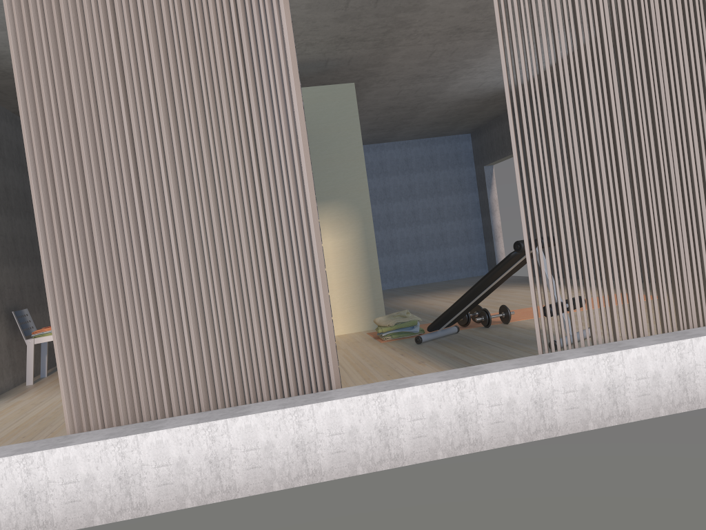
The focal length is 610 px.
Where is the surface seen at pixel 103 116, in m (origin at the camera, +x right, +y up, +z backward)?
(-1.01, 0.60, -2.47)

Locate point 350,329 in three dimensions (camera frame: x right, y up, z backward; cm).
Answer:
(-2, -65, -621)

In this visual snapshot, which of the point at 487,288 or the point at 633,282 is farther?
the point at 487,288

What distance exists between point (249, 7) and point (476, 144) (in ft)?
31.5

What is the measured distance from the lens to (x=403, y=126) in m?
10.3

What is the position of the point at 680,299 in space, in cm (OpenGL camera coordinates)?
(154, -16, -288)

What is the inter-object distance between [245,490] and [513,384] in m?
1.15

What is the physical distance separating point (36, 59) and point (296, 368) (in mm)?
1624

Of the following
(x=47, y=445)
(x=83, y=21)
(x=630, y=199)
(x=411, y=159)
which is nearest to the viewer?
(x=47, y=445)

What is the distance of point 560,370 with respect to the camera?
8.40ft

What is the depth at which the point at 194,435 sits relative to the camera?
233cm

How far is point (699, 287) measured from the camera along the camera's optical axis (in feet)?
9.58

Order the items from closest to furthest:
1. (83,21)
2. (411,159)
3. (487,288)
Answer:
(83,21) < (487,288) < (411,159)

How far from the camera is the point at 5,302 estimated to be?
18.6 ft

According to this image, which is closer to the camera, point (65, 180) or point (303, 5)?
point (65, 180)

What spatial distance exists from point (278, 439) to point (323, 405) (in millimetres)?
217

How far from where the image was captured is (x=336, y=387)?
262 cm

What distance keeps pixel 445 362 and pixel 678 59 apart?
88.4 inches

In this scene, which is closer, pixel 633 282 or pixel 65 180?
pixel 65 180

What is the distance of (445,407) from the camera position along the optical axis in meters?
2.48

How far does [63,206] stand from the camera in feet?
8.06

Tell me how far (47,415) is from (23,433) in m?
0.42

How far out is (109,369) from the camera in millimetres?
2486
